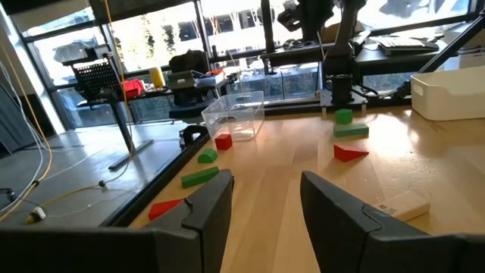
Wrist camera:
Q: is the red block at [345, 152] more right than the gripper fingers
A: yes
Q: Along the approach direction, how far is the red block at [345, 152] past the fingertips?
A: about 0.331 m
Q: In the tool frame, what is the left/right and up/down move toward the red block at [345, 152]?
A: right: 0.180 m and down: 0.126 m
